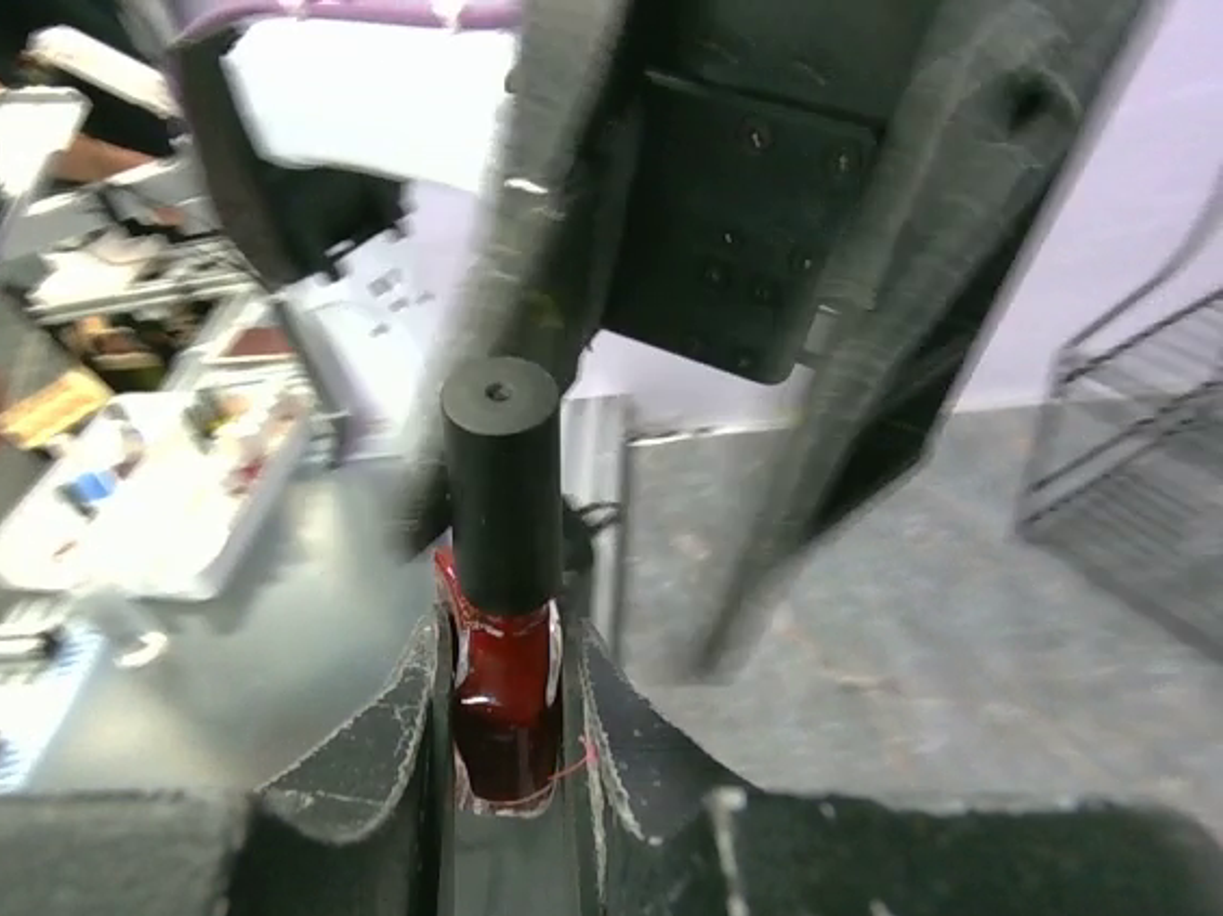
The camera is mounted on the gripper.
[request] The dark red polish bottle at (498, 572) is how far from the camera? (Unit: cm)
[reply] 11.8 centimetres
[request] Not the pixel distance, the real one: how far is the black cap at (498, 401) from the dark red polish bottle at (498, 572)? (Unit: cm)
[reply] 2.5 centimetres
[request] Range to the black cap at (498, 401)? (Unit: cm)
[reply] 10.5 centimetres
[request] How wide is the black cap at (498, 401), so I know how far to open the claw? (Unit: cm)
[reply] 1.4 centimetres
